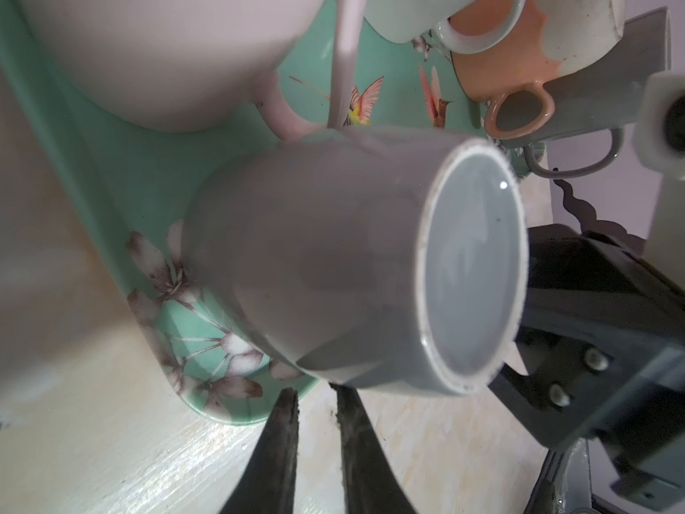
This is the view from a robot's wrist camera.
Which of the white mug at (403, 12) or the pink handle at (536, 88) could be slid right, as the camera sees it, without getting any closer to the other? the pink handle
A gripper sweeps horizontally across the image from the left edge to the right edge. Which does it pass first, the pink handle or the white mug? the white mug
